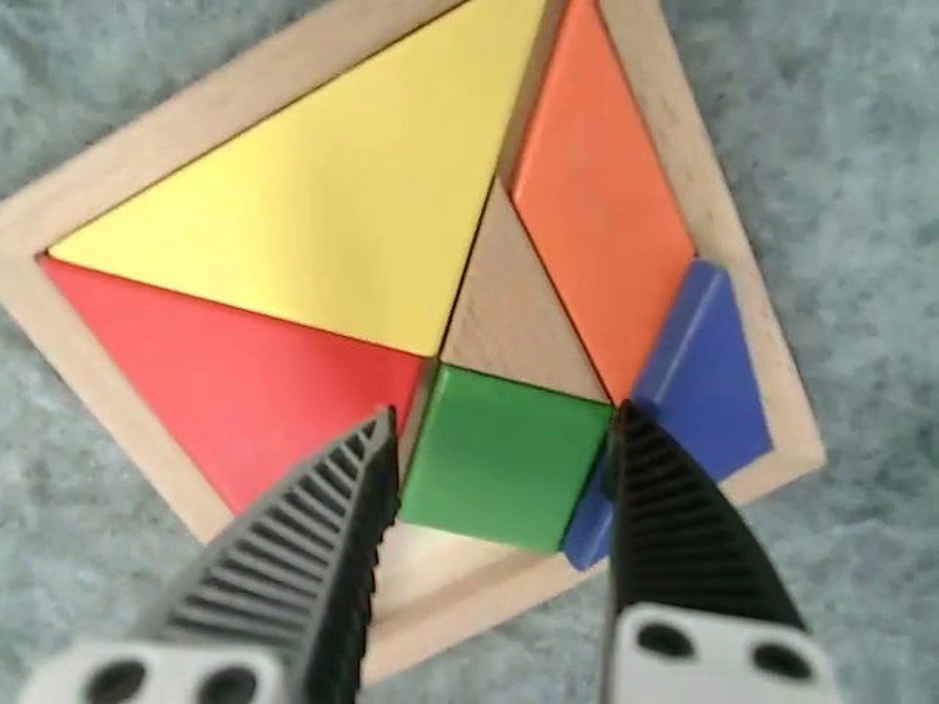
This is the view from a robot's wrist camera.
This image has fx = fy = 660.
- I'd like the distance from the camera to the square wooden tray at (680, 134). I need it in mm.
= 105
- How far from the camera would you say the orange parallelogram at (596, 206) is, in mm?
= 109
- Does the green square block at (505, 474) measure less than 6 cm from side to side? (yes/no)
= yes
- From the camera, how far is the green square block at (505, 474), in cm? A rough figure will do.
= 12
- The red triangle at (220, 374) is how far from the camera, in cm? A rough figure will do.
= 12
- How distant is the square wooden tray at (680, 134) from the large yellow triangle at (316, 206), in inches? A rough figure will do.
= 2
